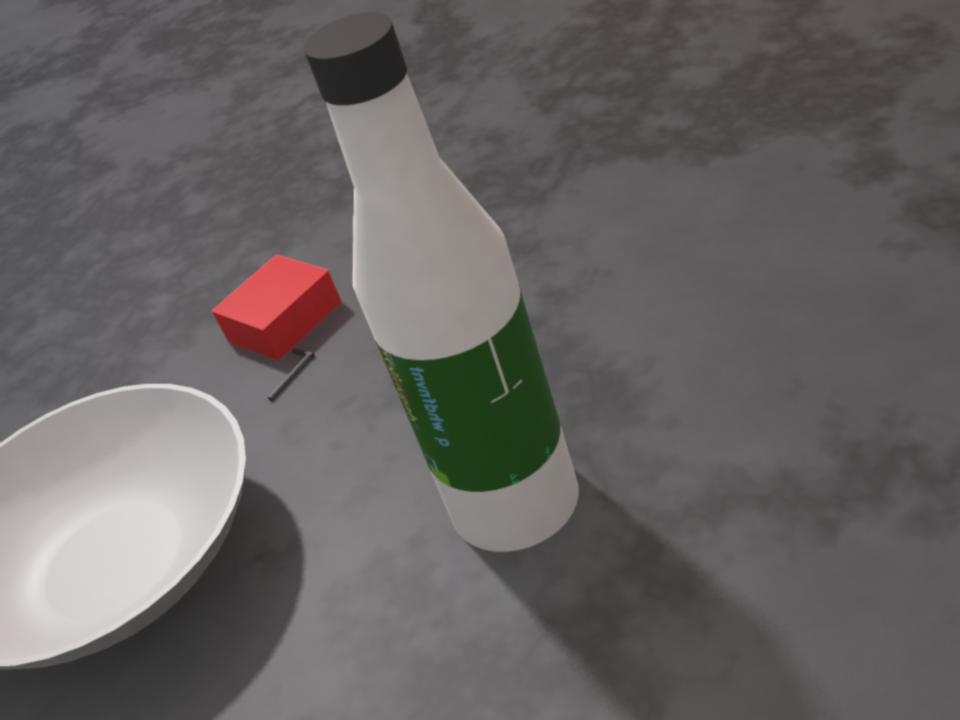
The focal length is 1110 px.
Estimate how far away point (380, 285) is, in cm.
39.8
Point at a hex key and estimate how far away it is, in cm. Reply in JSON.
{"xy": [293, 372], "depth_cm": 61.3}
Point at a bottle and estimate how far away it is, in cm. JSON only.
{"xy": [443, 301], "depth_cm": 39.5}
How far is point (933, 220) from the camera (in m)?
0.575
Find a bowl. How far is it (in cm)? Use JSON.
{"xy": [110, 517], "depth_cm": 56.2}
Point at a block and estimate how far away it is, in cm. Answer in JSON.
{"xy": [277, 307], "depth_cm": 62.6}
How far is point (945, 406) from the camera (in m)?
0.482
